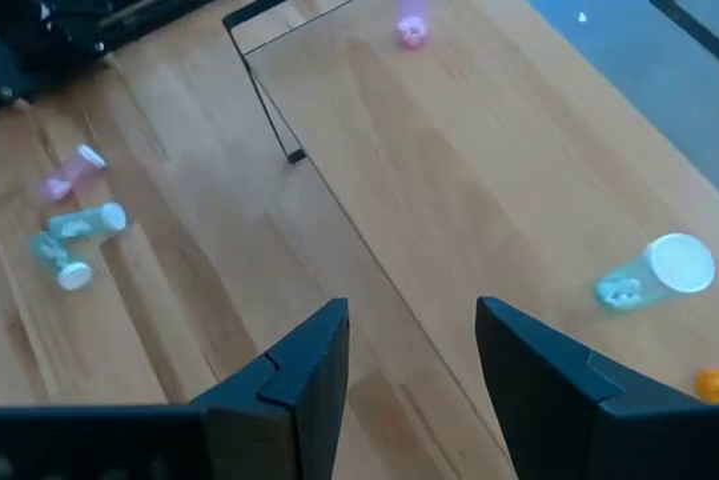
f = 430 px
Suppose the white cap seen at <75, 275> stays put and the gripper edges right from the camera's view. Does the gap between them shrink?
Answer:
no
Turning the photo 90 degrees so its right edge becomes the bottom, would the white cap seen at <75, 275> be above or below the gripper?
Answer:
above
